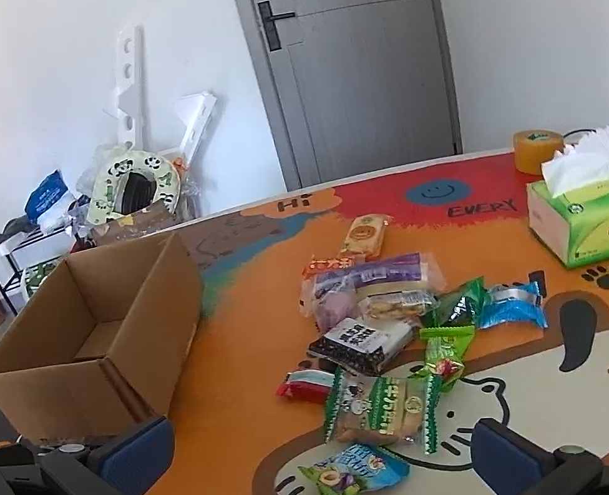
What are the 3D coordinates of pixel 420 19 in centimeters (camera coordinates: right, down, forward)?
(49.8, -102.7, 185.2)

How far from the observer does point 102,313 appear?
512 millimetres

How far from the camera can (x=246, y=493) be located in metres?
0.286

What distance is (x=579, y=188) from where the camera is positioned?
0.414 m

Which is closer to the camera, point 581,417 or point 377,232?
point 581,417

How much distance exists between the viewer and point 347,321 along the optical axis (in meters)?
0.380

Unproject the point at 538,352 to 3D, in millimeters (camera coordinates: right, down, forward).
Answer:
(187, 80, 332)

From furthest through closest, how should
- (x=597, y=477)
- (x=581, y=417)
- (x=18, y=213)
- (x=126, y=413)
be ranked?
(x=18, y=213), (x=126, y=413), (x=581, y=417), (x=597, y=477)

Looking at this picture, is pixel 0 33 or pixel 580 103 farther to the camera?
pixel 0 33

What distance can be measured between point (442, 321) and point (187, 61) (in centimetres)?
185.2

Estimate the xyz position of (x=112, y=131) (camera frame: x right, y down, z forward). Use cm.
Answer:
(-87.9, -55.3, 198.0)

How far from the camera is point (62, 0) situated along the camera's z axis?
168.2 centimetres

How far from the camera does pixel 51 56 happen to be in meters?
1.791

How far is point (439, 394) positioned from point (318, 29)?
6.108 ft

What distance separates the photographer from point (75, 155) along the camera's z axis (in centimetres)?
201.6

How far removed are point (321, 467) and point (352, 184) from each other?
51.4cm

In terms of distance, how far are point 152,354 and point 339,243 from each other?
0.926 ft

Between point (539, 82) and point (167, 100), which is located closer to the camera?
point (539, 82)

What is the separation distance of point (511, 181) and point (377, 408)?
0.450m

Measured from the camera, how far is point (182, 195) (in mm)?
1902

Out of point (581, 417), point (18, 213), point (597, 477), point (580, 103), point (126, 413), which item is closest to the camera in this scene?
point (597, 477)

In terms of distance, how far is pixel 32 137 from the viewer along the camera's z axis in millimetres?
1949

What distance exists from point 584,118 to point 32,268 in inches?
88.99
